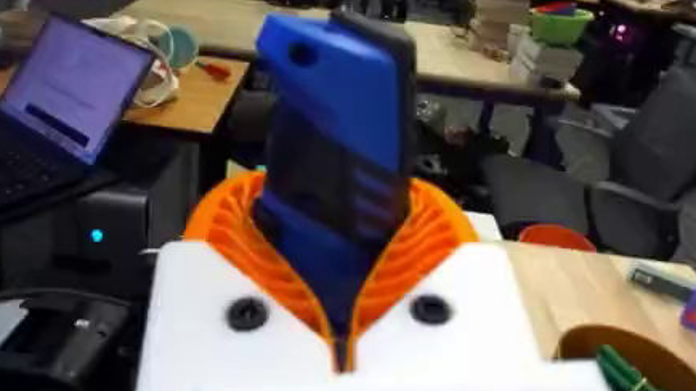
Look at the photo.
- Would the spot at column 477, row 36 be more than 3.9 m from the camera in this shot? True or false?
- False
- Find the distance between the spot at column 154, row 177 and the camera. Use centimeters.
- It's roughly 154.6 cm from the lens.
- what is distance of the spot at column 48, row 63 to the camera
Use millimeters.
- I'd say 946 mm.
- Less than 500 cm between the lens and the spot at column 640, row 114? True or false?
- True
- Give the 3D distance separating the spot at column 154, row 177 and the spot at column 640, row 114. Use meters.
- Roughly 1.618 m in a straight line.
